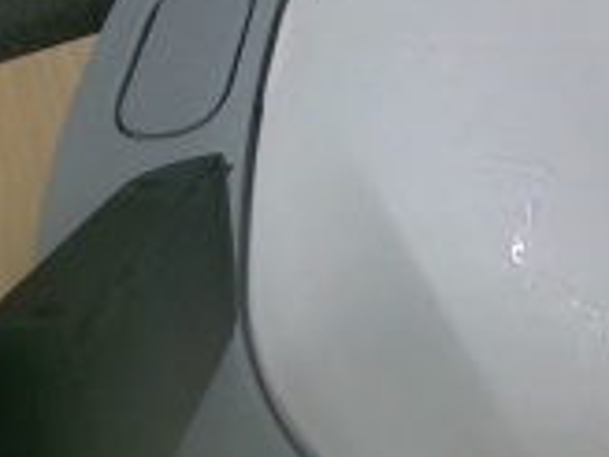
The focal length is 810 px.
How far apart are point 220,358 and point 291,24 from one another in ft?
0.214

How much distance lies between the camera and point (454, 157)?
12.6 centimetres

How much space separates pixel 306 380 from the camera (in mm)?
112

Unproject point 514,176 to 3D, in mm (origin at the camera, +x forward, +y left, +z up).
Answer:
(123, -33, 8)

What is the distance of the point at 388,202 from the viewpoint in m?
0.124

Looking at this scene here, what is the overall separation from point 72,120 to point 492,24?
7.7 centimetres

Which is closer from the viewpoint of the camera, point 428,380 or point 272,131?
point 428,380

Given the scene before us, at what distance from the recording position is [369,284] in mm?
117

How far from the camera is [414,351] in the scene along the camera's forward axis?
11.1 cm

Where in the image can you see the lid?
[562, 79]

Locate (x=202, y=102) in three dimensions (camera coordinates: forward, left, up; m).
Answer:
(0.142, 0.017, 0.022)

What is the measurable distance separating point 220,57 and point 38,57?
40.2cm

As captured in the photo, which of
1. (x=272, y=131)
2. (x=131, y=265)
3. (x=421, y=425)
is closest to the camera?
(x=131, y=265)

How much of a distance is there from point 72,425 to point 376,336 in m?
0.051

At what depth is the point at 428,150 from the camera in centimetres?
12.8

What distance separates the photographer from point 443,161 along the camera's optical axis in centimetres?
12.6

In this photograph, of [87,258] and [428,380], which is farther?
[428,380]

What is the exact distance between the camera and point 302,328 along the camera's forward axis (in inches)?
4.53
